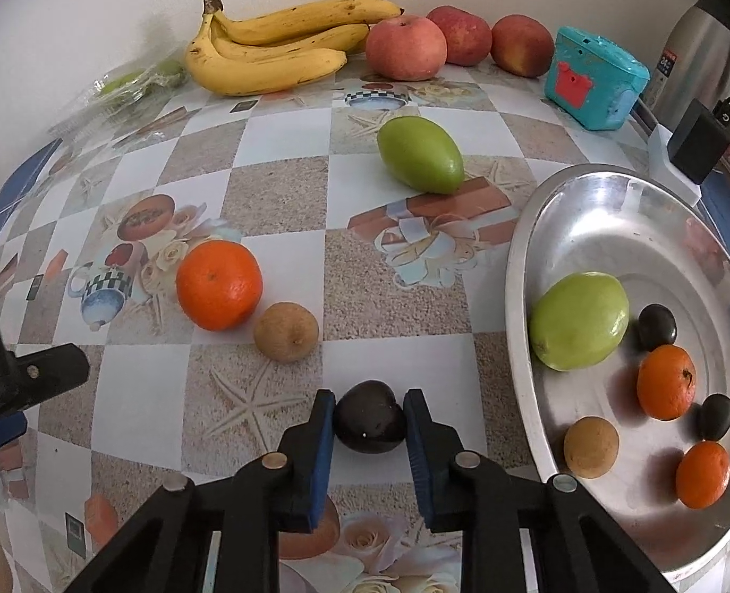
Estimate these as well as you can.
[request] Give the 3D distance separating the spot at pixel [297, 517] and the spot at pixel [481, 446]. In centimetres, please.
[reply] 8.7
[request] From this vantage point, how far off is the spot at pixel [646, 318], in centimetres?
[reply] 12.5
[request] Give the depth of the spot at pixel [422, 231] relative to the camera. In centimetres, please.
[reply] 16.8
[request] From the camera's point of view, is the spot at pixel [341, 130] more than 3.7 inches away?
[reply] Yes
